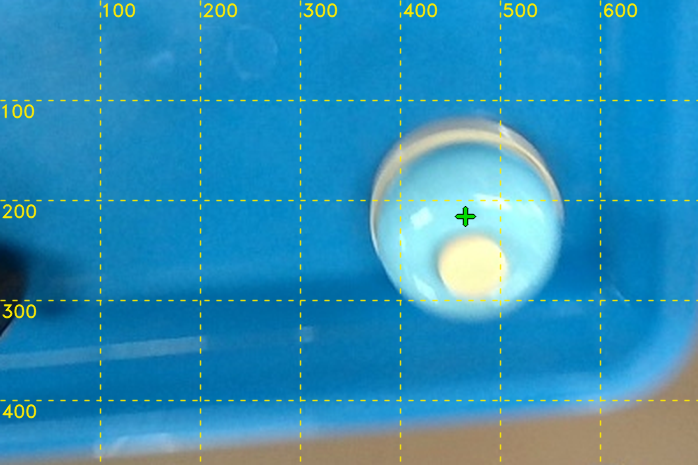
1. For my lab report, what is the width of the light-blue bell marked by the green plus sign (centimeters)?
6 centimeters
